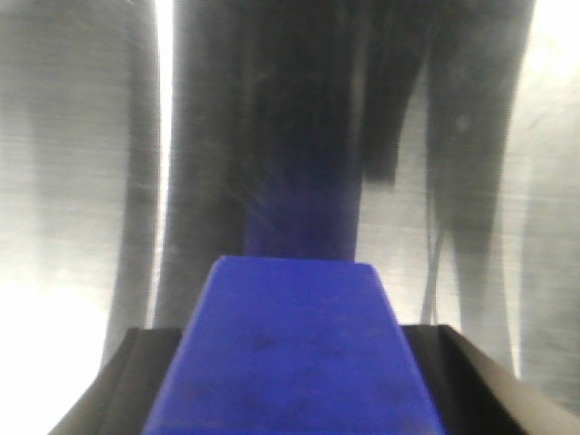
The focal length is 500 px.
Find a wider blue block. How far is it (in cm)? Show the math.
Pixel: (292, 385)
Opposite edges: (168, 370), (418, 370)
Size in pixels = 418 - 168 = 250 px
Real size ~ 3.8 cm
Depth = focal length * real size / size in pixels = 500 * 3.8 / 250 = 7.6 cm
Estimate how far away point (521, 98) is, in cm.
14.3
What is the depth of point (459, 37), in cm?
14.0
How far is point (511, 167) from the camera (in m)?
0.148
